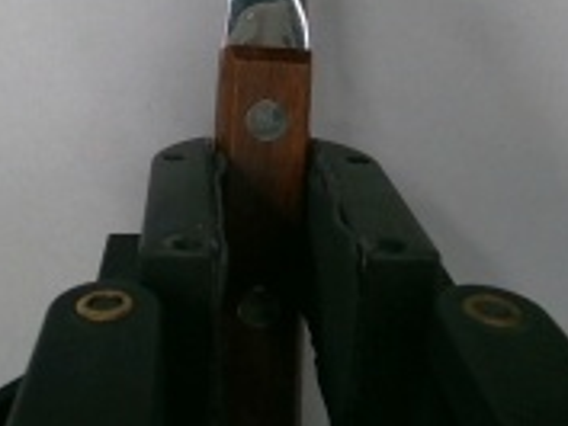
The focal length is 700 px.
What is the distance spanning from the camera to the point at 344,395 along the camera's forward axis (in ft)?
0.250

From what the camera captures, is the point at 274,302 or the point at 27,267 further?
the point at 27,267

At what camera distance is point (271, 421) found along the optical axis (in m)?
0.089

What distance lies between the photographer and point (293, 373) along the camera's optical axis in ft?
0.292

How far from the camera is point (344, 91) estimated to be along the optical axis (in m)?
0.121

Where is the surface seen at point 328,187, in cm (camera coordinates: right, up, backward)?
(0.5, 0.3, -8.4)

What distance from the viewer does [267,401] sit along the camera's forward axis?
8.8 cm

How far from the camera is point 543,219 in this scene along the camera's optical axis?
12.8cm

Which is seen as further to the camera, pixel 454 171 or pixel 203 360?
pixel 454 171

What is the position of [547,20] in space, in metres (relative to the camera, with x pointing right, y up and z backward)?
(0.045, 0.034, -0.125)

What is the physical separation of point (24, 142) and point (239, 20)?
47 millimetres

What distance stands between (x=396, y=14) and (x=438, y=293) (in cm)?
6.4

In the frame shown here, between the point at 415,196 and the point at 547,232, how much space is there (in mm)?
24

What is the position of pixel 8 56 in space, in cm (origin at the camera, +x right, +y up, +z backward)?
(-4.6, 2.6, -11.1)

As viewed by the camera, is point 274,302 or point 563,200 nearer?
point 274,302

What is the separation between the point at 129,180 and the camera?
116 millimetres

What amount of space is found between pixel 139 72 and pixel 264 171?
0.128 ft

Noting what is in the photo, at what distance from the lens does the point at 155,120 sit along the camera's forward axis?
116 mm

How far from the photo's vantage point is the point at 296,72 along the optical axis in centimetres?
8.8

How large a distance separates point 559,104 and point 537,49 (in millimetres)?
10

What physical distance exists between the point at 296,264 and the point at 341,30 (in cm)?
4.9
